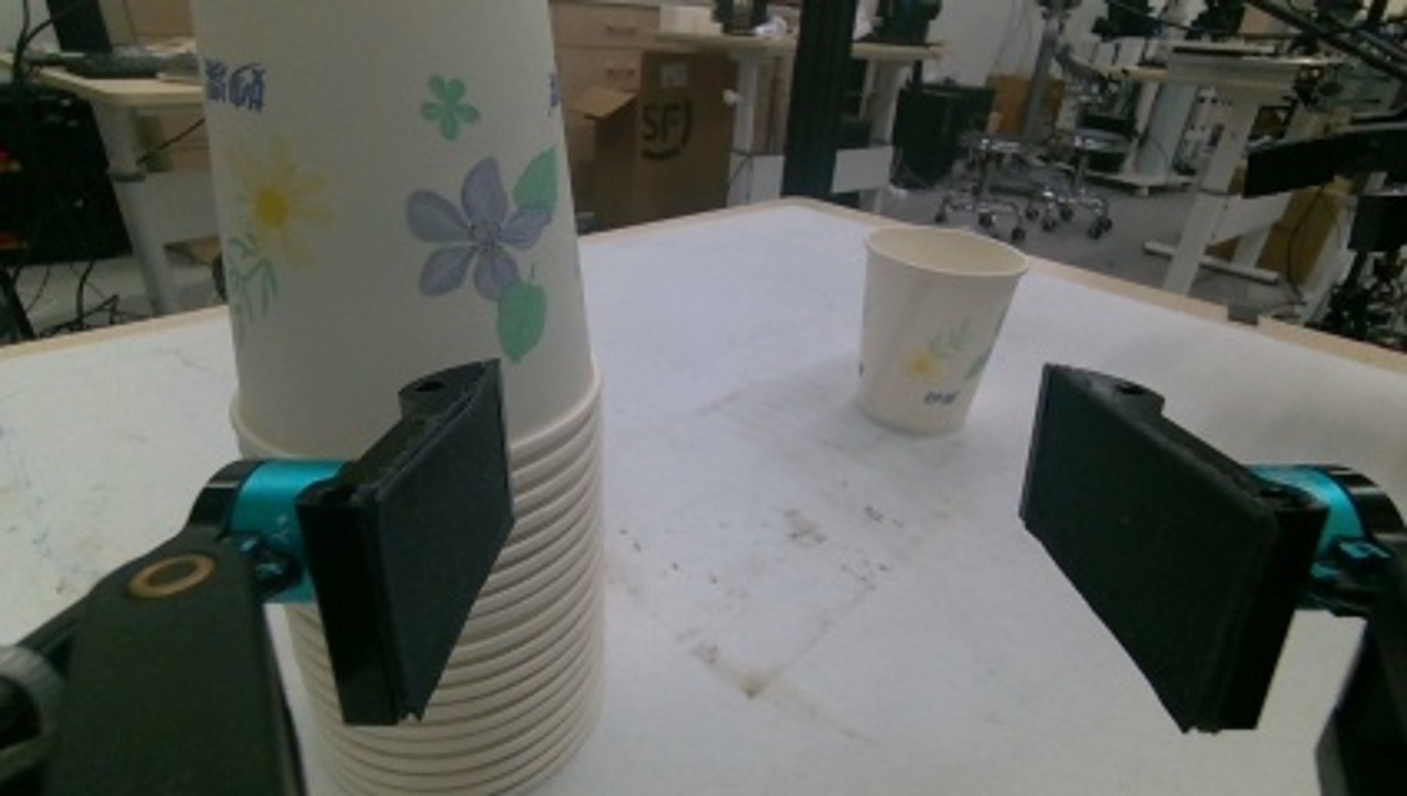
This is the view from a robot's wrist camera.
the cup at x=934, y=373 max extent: 0.10m
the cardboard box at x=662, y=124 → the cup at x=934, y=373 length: 2.45m
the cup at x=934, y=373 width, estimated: 0.06m
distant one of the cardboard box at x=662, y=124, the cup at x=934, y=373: the cardboard box
